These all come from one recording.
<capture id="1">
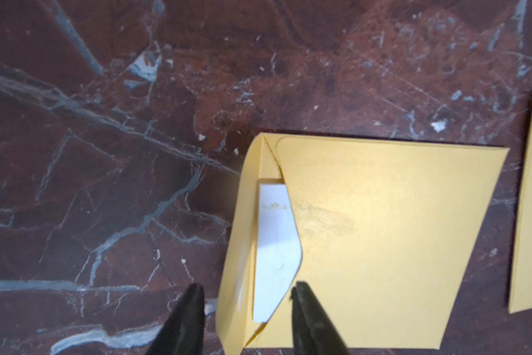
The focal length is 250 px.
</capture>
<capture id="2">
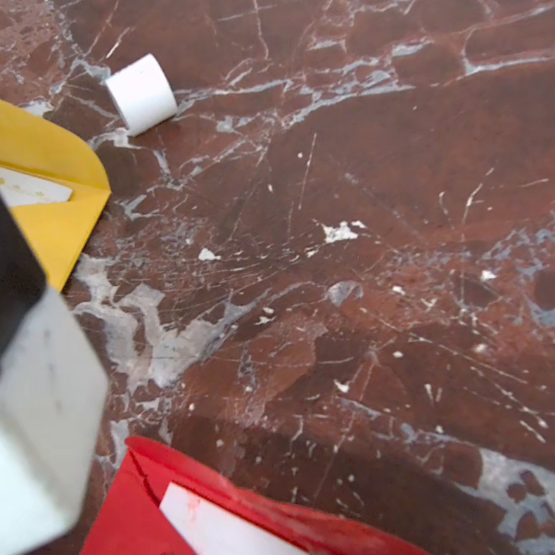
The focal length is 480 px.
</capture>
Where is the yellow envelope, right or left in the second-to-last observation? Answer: Right
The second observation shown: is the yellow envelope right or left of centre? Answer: Left
